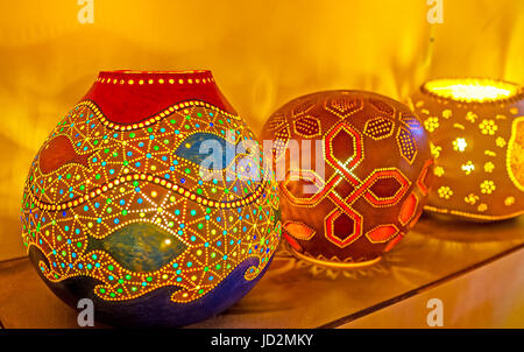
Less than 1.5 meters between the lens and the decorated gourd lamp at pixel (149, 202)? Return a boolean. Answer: True
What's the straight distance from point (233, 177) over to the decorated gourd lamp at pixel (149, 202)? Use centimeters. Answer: About 7.4 centimeters
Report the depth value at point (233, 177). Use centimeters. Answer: About 68.6 centimeters
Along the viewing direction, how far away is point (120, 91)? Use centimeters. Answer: About 68.8 centimeters
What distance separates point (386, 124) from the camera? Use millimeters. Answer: About 814 millimeters
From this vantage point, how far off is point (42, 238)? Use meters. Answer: About 0.678 meters
